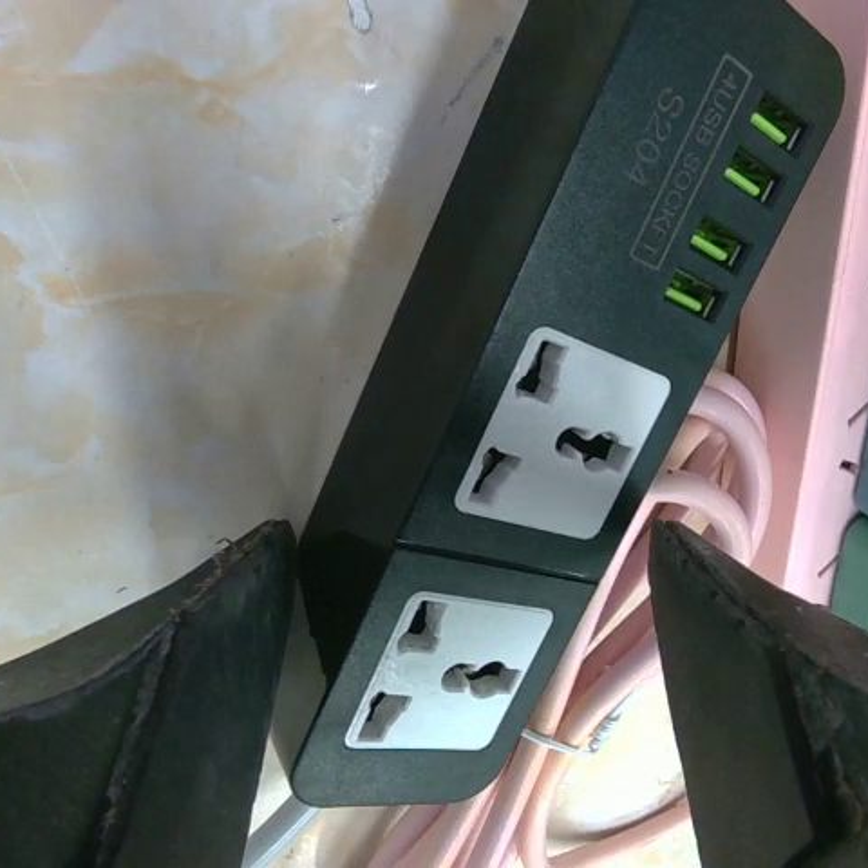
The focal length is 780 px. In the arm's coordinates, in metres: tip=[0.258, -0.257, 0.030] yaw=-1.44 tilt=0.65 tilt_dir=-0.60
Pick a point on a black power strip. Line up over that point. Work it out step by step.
Black power strip: pixel (660, 109)
Going straight down, the gripper lands at: (468, 535)
Error right in the picture ≈ 0.025 m
Error up in the picture ≈ 0.075 m
Picture right, in the arm's axes = (cos(yaw), sin(yaw)) = (cos(-1.44), sin(-1.44)) = (0.130, -0.991)
Picture up, in the arm's axes = (-sin(yaw), cos(yaw)) = (0.991, 0.130)
Move = error right × picture right + error up × picture up = 0.025 × (0.130, -0.991) + 0.075 × (0.991, 0.130) = (0.078, -0.015) m
New position = tip + move = (0.258, -0.257) + (0.078, -0.015) = (0.336, -0.272) m
Length of the move = √(0.078² + (-0.015)²) = 0.079 m
Already lined up (within 0.02 m)? 0.079 ≥ 0.02, so no
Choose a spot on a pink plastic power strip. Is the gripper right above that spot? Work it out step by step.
Pink plastic power strip: pixel (809, 357)
Going straight down, the gripper lands at: (468, 535)
Error right in the picture ≈ 0.077 m
Error up in the picture ≈ 0.026 m
Picture right, in the arm's axes = (cos(yaw), sin(yaw)) = (cos(-1.44), sin(-1.44)) = (0.130, -0.991)
Picture up, in the arm's axes = (-sin(yaw), cos(yaw)) = (0.991, 0.130)
Move = error right × picture right + error up × picture up = 0.077 × (0.130, -0.991) + 0.026 × (0.991, 0.130) = (0.036, -0.073) m
New position = tip + move = (0.258, -0.257) + (0.036, -0.073) = (0.294, -0.330) m
Length of the move = √(0.036² + (-0.073)²) = 0.081 m
Lined up (within 0.02 m)? 0.081 ≥ 0.02, so no
